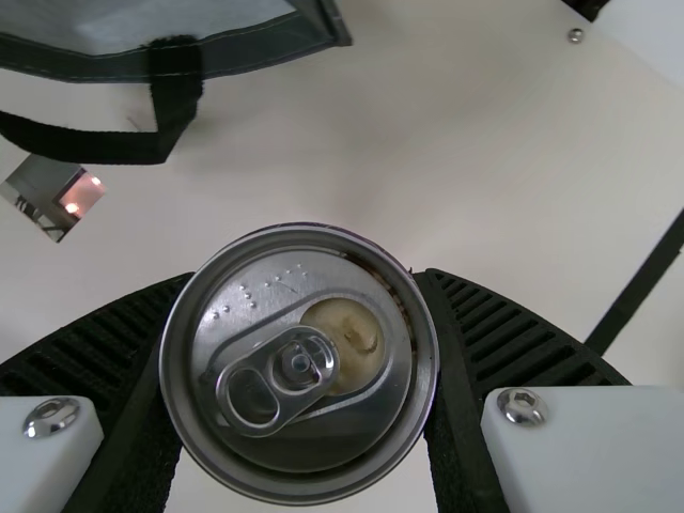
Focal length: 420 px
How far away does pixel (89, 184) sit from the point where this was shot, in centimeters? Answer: 35 cm
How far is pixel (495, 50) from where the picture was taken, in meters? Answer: 0.36 m
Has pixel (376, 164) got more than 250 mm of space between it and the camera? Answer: yes
